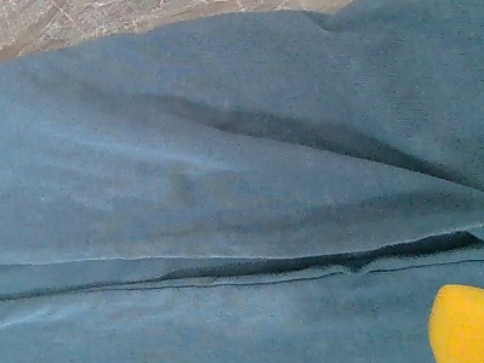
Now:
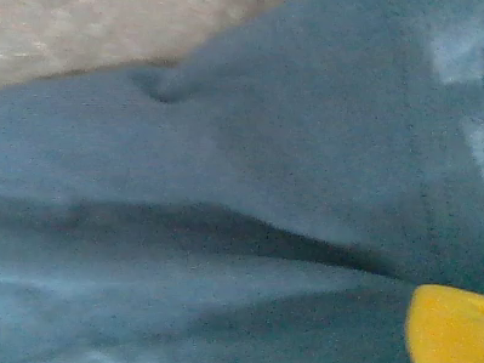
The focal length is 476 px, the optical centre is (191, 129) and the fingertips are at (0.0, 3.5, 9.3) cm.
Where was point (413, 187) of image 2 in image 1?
out of view
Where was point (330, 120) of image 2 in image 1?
[452, 65]
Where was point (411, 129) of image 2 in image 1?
out of view
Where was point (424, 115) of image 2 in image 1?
out of view
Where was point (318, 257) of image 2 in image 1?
[420, 169]
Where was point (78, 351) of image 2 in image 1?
[207, 232]
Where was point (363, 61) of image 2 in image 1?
out of view
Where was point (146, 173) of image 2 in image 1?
[298, 88]
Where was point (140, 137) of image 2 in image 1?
[300, 60]
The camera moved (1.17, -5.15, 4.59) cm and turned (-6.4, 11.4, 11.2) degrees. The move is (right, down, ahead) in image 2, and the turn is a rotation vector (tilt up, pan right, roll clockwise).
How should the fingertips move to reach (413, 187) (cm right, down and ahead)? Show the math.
Match in image 1: out of view, so can't triangulate
Depth by eye ≈ 12.8 cm
Right of the camera = (x - centre x) * depth / focal length = (413 - 191) * 12.8 / 476 = 6.0 cm
Down from the camera = (y - centre y) * depth / focal length = (187 - 129) * 12.8 / 476 = 1.6 cm
From the fingertips = (right, down, depth) - fingertips = (6.0, 1.6, 12.8) - (0.0, 3.5, 9.3) = (6.0, -1.9, 3.5) cm
Between the fingers? no
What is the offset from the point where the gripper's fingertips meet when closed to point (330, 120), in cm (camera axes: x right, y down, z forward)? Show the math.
Match in image 1: (452, 65)
Lens distortion: small
With the camera's turn undone = (452, 65) rotated by (6.4, -11.4, -11.2) degrees = (324, -21)
Disparity in y = -21 - 120 = -141 px
Pixels from centre = -21 - 129 = -150 px
Depth = (focal length * move down - pixels from centre * move ahead) / disparity = (476 * (-5.15) - (-150) * 4.59) / (-141) = (-2451.4 - (-688.5)) / (-141) = -1762.9 / (-141) = 12.5 cm
Right of the camera = (x - centre x) * depth / focal length = (330 - 191) * 12.5 / 476 = 3.7 cm
Down from the camera = (y - centre y) * depth / focal length = (120 - 129) * 12.5 / 476 = -0.2 cm
From the fingertips = (right, down, depth) - fingertips = (3.7, -0.2, 12.5) - (0.0, 3.5, 9.3) = (3.7, -3.7, 3.2) cm
Between the fingers? no
